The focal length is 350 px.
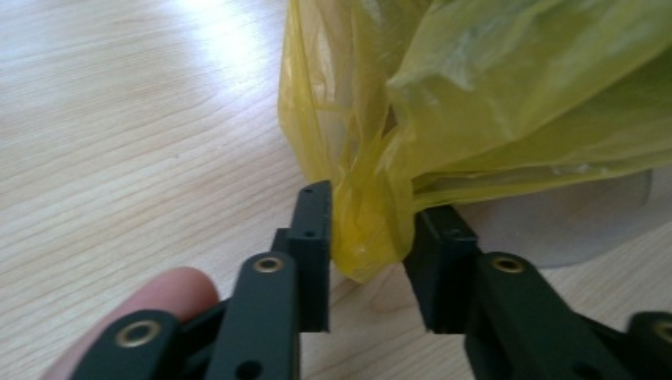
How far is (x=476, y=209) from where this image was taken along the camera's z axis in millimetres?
144

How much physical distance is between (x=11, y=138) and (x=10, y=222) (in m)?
0.049

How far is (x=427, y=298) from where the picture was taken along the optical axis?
8.0 cm

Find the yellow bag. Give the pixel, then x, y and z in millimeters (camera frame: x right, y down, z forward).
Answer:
(373, 230), at (9, 10, 88)

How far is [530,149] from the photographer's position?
7.9 cm

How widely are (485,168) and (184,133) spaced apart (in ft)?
0.445

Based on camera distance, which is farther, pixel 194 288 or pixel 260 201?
pixel 260 201

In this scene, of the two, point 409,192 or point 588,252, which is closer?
point 409,192

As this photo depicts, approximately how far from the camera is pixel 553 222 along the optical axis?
0.461ft

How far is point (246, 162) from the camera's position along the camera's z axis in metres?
0.153

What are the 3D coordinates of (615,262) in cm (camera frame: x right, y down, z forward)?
(10.7, 2.8, 13.1)

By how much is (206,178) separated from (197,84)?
0.205ft

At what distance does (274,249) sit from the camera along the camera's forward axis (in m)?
0.081

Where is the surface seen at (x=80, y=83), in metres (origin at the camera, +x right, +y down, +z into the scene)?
(-0.136, -0.057, 0.181)

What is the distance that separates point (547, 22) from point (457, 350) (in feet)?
0.320

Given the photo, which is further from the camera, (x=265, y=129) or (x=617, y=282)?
(x=265, y=129)

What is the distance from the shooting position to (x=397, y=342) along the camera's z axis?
0.374 feet

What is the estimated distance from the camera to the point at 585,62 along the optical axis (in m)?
0.064

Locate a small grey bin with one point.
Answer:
(571,227)
